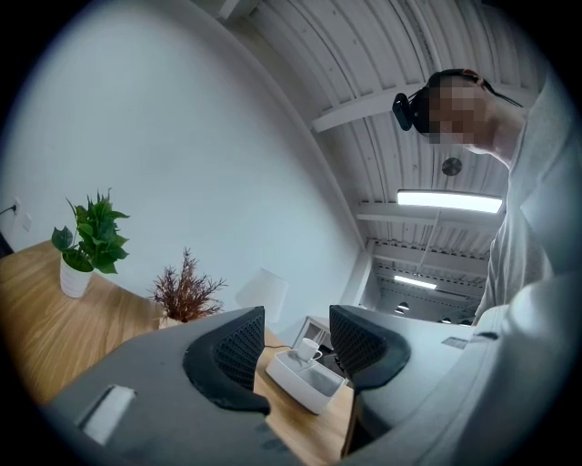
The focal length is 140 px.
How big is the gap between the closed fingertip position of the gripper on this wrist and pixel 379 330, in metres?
0.066

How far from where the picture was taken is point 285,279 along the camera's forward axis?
149.5 centimetres

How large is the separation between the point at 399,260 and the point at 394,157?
2.135 metres

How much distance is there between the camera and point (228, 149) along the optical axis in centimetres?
96.8

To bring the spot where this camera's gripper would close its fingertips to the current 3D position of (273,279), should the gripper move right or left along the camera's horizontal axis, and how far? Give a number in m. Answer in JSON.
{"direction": "left", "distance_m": 0.088}

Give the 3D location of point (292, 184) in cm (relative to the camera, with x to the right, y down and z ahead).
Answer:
(-0.4, -53.2, 144.0)

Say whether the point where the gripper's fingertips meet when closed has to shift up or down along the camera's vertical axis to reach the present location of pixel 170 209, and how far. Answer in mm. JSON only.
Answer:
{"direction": "up", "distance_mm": 216}

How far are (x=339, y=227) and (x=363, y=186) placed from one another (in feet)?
2.648

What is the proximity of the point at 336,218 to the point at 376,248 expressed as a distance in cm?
158.6

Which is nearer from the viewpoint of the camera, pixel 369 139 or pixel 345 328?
pixel 345 328

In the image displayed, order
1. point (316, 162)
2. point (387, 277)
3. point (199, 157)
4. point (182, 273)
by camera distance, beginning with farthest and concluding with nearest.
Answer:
point (387, 277) → point (316, 162) → point (199, 157) → point (182, 273)

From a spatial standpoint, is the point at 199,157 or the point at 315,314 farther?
the point at 315,314

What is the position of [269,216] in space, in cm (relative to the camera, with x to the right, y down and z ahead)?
(-22.1, -16.4, 129.7)

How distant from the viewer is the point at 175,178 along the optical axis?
0.750 m

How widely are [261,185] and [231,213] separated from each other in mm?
382

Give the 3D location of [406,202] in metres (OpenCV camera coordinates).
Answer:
(1.223, -0.332, 1.218)

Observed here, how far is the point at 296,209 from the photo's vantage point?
151.7cm

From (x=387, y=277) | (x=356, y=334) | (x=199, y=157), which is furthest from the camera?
(x=387, y=277)

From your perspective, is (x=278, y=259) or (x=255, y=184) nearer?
(x=255, y=184)

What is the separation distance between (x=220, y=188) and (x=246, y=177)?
25.0 cm

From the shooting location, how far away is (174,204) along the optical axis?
771mm

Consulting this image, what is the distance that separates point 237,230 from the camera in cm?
111.0

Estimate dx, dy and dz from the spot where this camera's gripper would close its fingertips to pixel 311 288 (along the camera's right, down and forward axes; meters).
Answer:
(0.252, 0.708, 1.706)

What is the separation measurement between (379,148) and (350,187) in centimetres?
74.7

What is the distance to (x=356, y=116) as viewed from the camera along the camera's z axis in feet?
3.427

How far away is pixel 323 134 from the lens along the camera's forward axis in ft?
4.930

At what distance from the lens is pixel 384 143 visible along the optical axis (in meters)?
1.334
